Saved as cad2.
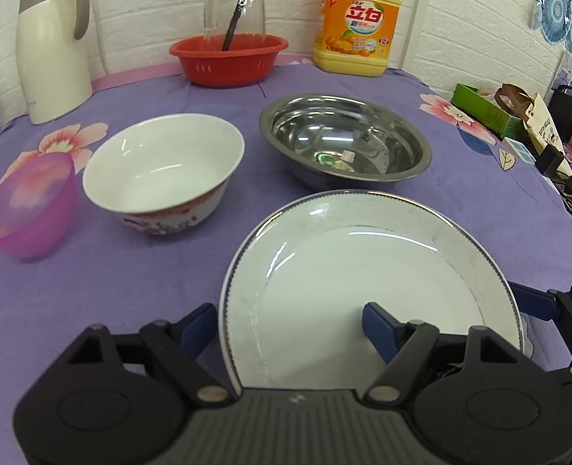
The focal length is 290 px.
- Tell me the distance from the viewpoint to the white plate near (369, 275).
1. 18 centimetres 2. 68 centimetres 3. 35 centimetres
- 1.
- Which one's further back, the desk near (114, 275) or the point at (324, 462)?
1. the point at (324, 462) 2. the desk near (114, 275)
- 2.
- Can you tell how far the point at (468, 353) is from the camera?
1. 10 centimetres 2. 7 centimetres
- 2.
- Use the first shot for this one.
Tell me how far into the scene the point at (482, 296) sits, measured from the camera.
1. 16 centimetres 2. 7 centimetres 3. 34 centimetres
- 1.
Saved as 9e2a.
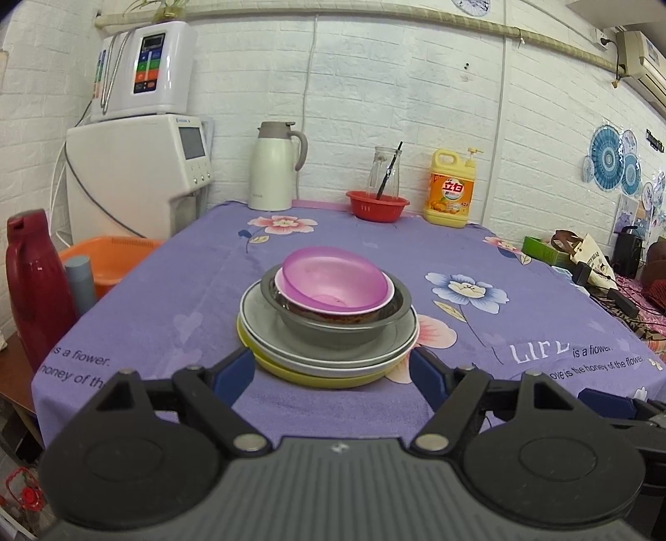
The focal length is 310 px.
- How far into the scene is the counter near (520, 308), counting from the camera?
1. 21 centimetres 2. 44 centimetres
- 2.
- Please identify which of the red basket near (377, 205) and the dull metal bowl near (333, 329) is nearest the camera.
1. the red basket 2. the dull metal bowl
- 2.
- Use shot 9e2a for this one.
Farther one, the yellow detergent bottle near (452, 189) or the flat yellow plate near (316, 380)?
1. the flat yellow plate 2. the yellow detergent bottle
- 2.
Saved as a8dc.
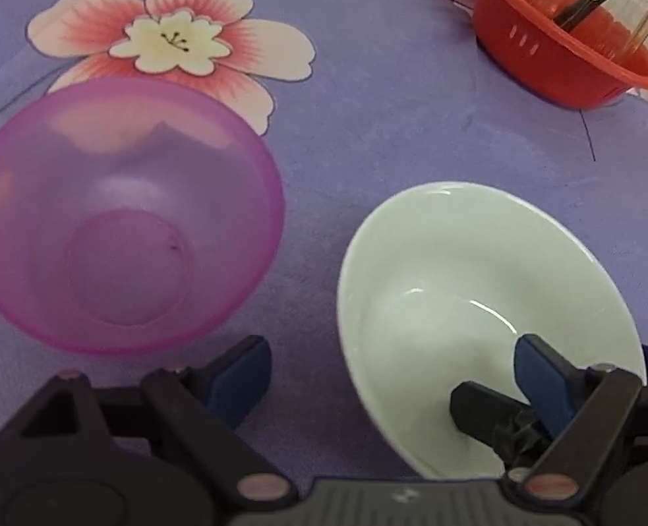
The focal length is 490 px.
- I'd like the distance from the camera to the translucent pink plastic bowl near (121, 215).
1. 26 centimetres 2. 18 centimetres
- 2.
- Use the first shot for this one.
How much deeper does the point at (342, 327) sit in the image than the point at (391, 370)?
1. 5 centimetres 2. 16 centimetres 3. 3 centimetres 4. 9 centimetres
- 4.
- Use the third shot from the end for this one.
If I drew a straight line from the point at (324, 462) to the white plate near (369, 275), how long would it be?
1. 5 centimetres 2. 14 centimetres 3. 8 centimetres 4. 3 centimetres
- 2.
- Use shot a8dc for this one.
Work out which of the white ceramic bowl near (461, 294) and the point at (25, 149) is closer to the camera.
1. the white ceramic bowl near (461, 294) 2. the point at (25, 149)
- 2.
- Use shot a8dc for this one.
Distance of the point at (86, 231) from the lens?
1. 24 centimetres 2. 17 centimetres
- 2.
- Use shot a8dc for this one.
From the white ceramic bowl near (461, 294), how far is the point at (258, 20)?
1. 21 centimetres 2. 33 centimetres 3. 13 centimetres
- 1.
